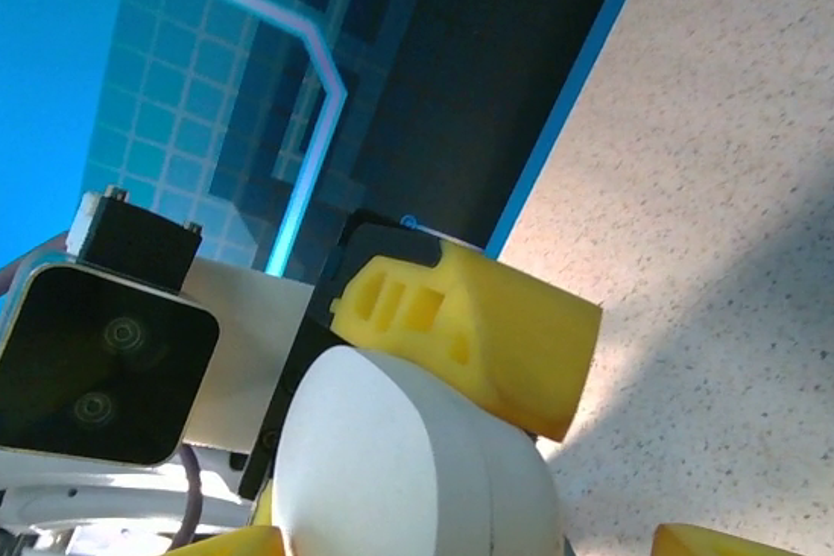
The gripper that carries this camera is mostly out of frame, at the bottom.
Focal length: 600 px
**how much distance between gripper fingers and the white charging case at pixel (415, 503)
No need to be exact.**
Something like 1 inch.

